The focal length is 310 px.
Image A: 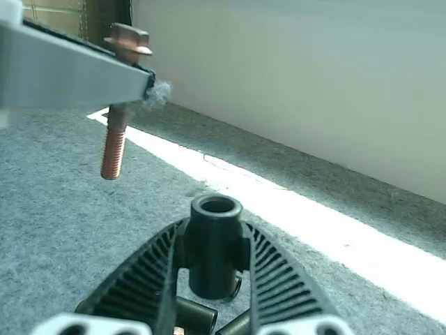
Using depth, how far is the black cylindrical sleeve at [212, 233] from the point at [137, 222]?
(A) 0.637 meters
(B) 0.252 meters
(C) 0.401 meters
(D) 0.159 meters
B
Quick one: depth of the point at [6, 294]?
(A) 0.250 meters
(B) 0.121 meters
A
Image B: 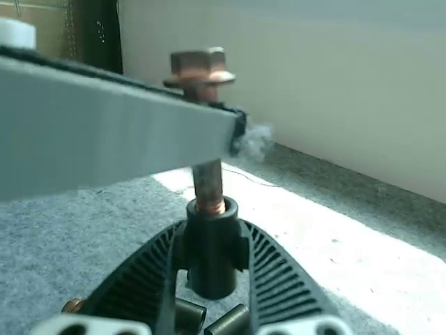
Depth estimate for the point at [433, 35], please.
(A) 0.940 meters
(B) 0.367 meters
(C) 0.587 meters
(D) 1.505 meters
B
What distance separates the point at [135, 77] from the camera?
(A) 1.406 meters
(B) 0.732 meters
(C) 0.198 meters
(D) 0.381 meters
B
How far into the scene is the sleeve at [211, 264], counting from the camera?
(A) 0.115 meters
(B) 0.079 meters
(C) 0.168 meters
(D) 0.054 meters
A
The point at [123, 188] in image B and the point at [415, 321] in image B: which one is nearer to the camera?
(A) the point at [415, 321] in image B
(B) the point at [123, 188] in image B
A
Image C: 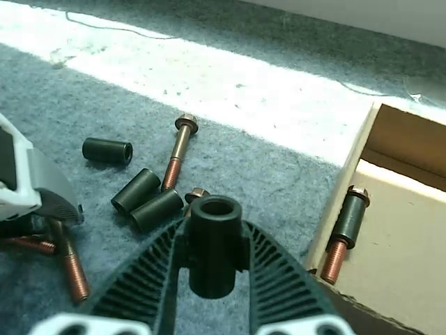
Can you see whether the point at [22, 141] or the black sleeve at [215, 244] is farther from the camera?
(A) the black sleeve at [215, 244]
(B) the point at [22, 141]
B
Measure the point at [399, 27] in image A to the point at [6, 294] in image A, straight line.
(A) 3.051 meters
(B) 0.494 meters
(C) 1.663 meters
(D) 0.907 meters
B
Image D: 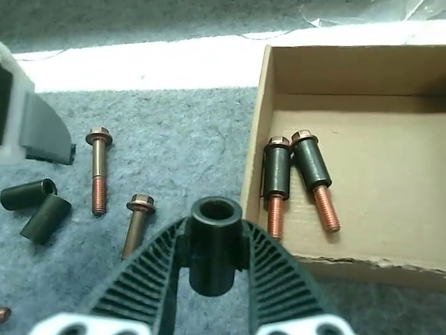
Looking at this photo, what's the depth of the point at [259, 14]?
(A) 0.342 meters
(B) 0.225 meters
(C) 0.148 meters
A
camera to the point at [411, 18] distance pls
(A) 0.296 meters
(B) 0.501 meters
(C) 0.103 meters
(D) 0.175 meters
A
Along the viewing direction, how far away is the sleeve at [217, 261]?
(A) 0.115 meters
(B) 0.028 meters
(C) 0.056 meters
A
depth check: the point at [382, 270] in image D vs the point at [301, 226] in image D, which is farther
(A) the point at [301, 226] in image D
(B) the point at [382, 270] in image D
A
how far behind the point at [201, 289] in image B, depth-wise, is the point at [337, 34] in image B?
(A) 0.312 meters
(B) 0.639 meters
A
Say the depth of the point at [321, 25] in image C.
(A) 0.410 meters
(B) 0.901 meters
A
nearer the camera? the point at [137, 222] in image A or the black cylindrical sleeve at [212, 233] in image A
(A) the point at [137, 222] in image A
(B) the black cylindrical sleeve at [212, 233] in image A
B
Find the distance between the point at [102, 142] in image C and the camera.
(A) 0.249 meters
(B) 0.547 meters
A
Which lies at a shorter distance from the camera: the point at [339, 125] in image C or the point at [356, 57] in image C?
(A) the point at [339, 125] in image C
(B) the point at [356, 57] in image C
A
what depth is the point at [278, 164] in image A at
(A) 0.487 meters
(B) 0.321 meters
A
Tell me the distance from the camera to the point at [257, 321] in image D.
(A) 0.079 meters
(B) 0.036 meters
A
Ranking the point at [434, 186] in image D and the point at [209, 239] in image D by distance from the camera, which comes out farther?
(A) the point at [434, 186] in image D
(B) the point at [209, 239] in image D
A
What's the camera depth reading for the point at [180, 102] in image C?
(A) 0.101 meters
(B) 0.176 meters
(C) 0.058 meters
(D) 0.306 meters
D
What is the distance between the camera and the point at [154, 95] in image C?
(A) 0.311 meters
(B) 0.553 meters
A
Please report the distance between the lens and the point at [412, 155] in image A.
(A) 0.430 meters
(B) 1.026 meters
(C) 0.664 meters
A
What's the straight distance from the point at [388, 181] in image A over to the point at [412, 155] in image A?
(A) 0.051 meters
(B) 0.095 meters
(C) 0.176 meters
A
